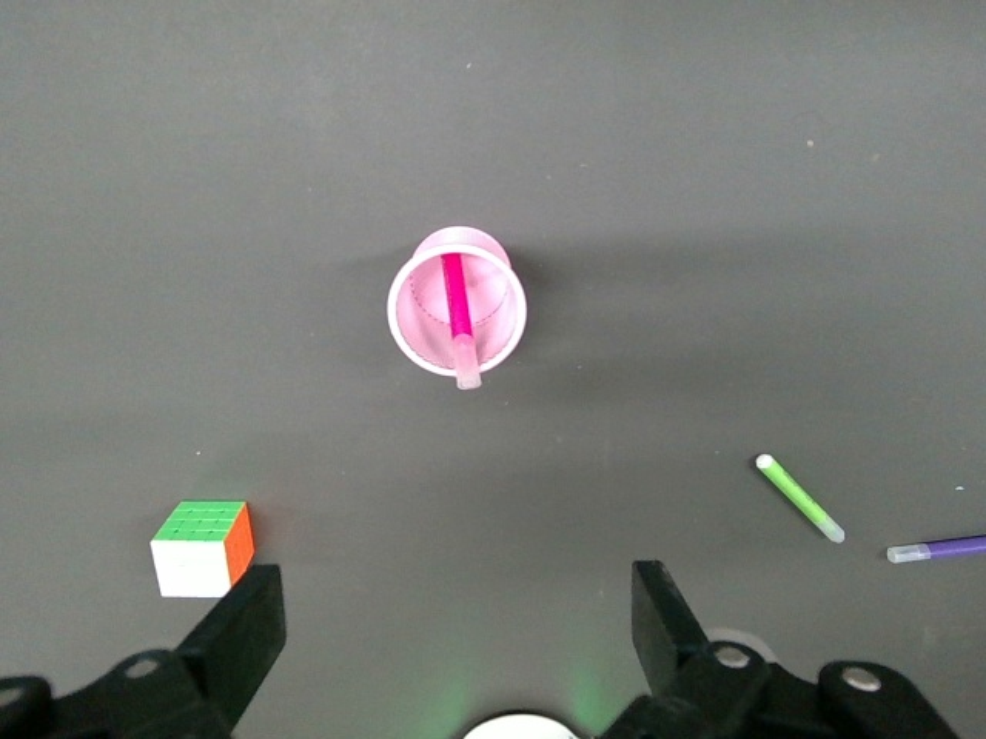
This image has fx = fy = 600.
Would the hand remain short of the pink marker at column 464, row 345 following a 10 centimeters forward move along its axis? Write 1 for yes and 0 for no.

1

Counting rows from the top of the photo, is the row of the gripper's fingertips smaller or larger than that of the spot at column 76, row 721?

smaller

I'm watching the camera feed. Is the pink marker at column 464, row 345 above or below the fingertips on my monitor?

above

